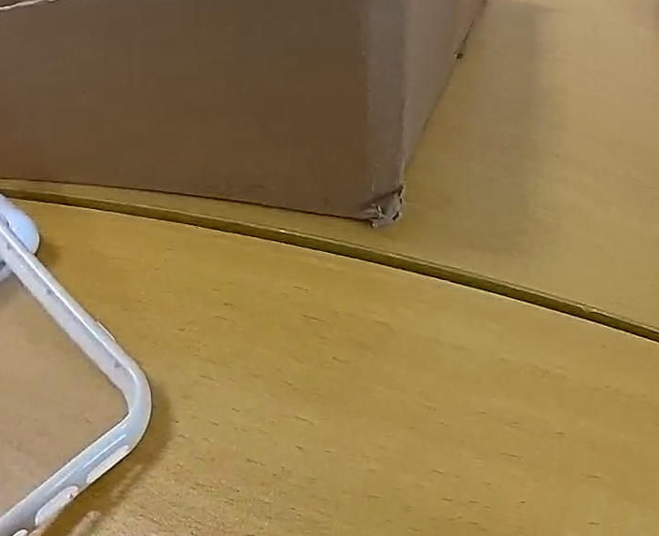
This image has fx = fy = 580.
### Farther one, pixel (148,130) or pixel (379,475)?
[1] pixel (379,475) [2] pixel (148,130)
[2] pixel (148,130)

### From pixel (396,290), how far is pixel (439,379)?
[1] 0.7 in [2] 1.5 in [3] 0.3 in
[2] 1.5 in

### Estimate the distance from the camera to pixel (379,516).
[1] 2.9 in [2] 5.2 in
[2] 5.2 in

